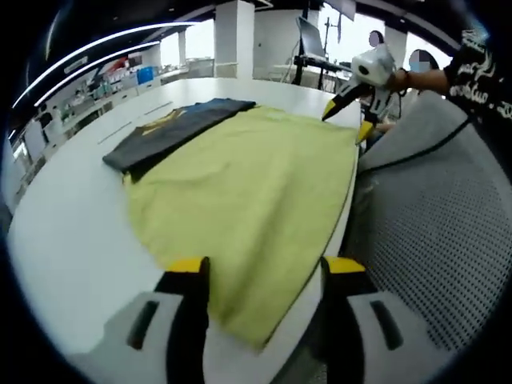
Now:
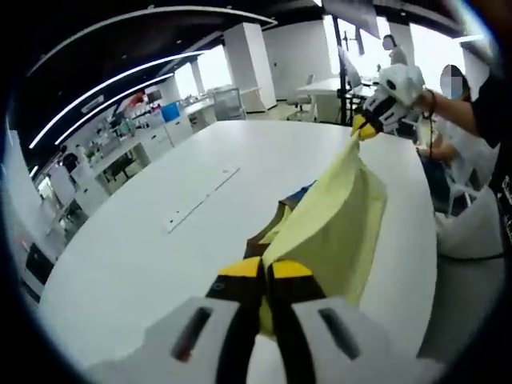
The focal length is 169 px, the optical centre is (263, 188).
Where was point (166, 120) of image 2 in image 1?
[139, 82]
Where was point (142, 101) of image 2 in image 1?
[123, 66]
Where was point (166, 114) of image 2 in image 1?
[140, 77]
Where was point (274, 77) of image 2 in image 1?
[255, 56]
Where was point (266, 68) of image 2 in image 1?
[249, 46]
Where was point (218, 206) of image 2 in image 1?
[142, 121]
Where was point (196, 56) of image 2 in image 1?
[185, 27]
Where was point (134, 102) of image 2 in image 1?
[115, 66]
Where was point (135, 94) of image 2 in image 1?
[118, 59]
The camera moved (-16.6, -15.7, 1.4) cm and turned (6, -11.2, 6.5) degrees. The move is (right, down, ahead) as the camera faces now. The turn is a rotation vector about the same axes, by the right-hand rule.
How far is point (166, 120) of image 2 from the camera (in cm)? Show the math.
Match in image 1: (139, 82)
Lens distortion: too large to triangulate
Depth ≈ 222.6 cm
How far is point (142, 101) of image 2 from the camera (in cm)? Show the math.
Match in image 1: (123, 66)
Lens distortion: too large to triangulate
Depth ≈ 464.1 cm
